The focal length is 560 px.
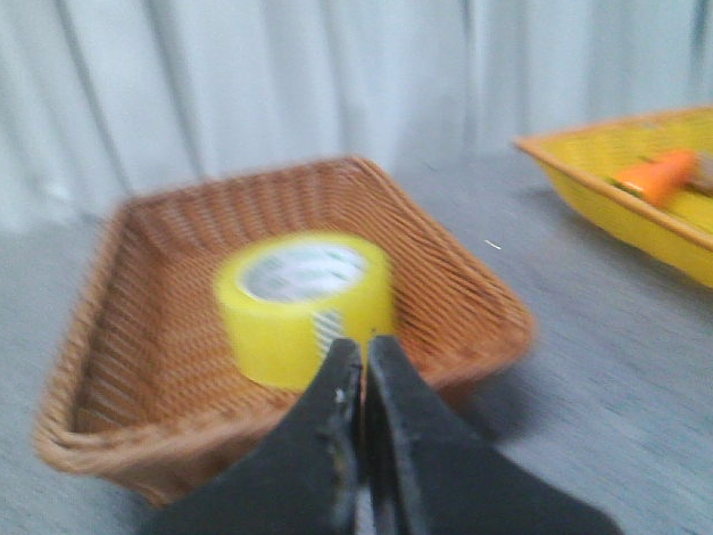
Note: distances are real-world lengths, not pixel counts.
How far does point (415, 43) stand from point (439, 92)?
0.216 ft

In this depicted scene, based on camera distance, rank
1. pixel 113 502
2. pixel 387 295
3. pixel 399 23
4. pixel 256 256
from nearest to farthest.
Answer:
pixel 113 502 < pixel 387 295 < pixel 256 256 < pixel 399 23

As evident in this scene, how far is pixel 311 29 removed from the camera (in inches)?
24.37

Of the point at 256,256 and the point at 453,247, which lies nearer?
the point at 453,247

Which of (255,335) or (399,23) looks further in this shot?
(399,23)

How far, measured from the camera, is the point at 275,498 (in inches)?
2.31

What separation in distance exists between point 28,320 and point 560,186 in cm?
47.4

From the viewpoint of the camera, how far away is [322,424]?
0.078 meters

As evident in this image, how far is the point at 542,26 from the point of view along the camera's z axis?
0.697 metres

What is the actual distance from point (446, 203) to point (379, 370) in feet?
1.717

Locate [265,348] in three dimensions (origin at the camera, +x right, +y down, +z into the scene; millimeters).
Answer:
(-53, 47, 329)

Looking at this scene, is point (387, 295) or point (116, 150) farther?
point (116, 150)

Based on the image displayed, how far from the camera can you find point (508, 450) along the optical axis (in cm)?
30.0

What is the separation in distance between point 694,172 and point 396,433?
56.5 centimetres

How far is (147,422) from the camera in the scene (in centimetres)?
32.5

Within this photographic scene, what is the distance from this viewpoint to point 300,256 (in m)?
0.392

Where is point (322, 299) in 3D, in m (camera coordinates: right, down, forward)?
(-0.020, 0.019, 0.327)

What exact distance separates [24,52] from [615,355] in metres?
0.596

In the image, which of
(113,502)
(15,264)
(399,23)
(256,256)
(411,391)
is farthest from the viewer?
(399,23)

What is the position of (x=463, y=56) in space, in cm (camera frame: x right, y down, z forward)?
(12.6, -24.9, 65.6)

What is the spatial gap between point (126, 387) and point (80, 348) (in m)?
0.037

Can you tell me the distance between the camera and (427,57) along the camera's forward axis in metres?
0.638

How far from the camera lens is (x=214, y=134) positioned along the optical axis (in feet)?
2.119
